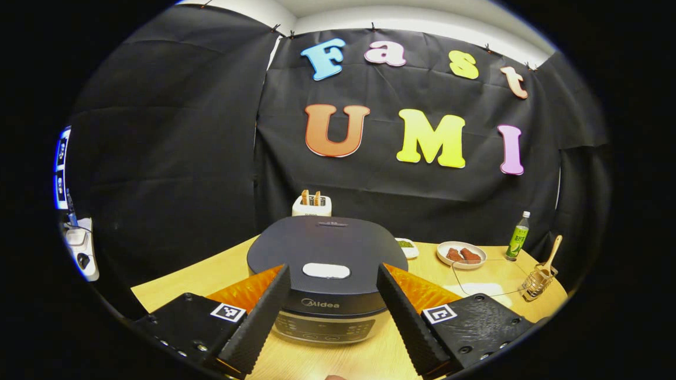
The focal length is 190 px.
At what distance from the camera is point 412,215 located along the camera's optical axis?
0.766 metres

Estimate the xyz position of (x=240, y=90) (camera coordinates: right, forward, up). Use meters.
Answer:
(-0.484, 0.703, 0.555)

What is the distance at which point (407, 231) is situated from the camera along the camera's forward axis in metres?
0.776

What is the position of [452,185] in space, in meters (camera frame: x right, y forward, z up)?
(0.504, 0.717, 0.024)

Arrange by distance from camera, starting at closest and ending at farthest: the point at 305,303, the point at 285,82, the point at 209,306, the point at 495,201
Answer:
1. the point at 209,306
2. the point at 305,303
3. the point at 495,201
4. the point at 285,82

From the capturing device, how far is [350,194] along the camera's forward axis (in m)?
0.805

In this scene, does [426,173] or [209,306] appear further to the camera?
[426,173]

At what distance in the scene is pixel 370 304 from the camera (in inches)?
5.83

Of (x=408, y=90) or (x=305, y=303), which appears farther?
(x=408, y=90)

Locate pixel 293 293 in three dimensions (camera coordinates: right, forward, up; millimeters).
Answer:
(-42, 145, -109)

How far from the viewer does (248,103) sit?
76.9cm

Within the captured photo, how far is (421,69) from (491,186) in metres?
0.738

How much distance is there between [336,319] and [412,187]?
710 millimetres

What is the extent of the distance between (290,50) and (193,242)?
4.233 feet

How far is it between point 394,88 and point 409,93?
0.075m

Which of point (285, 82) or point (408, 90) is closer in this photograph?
point (408, 90)

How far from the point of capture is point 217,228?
72.9cm

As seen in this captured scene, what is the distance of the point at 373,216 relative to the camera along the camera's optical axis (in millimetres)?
797

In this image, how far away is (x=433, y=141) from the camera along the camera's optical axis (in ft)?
2.366

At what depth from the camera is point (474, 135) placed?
670mm

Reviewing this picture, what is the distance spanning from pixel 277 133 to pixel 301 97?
0.241 meters

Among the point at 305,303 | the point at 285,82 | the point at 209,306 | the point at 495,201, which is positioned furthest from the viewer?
the point at 285,82

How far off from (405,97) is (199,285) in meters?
1.047
